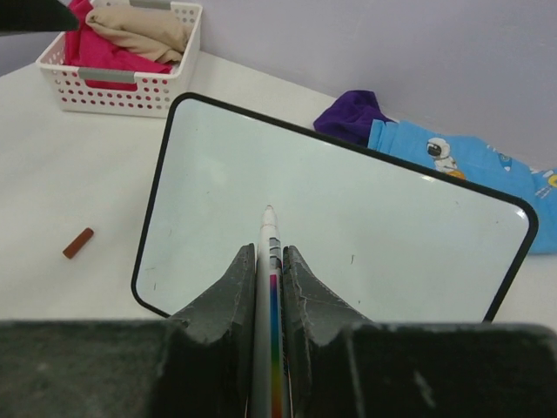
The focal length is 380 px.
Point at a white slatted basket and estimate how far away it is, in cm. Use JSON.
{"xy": [146, 102], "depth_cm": 58.6}
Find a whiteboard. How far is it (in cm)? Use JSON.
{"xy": [412, 239], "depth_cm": 28.0}
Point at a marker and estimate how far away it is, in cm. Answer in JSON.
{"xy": [269, 395], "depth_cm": 8.8}
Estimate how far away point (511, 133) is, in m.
0.62
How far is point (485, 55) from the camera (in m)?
0.57
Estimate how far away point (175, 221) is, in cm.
34.4
